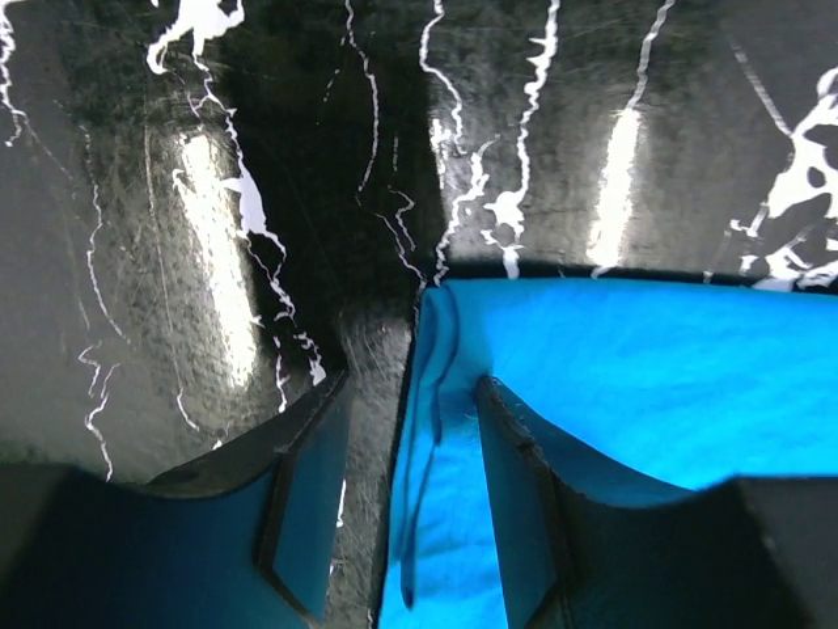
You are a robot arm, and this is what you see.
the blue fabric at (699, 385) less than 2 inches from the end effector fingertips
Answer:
Nope.
